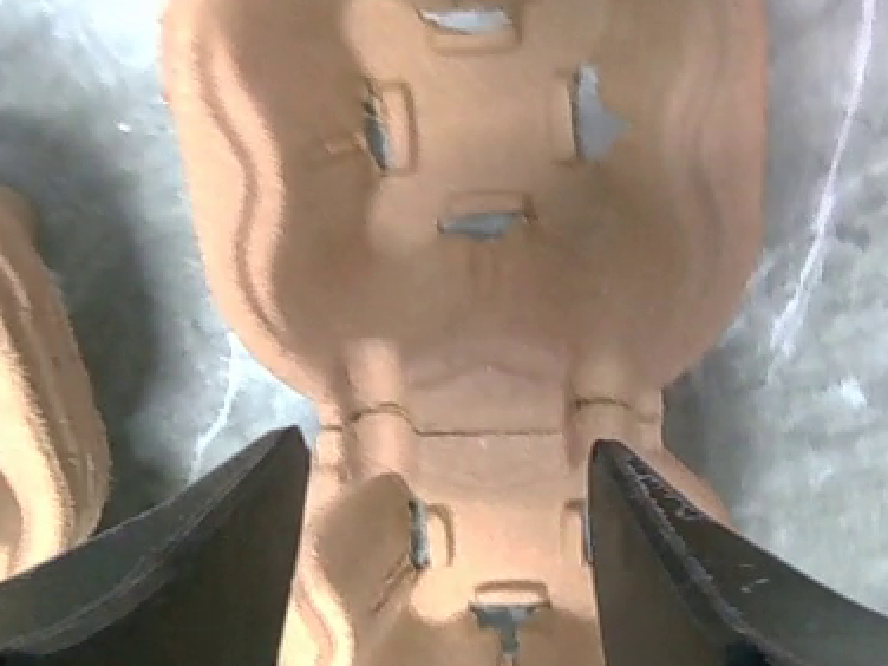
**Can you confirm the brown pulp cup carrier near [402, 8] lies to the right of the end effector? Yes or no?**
no

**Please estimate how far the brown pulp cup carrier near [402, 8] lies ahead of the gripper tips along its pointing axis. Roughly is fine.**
0.10 m

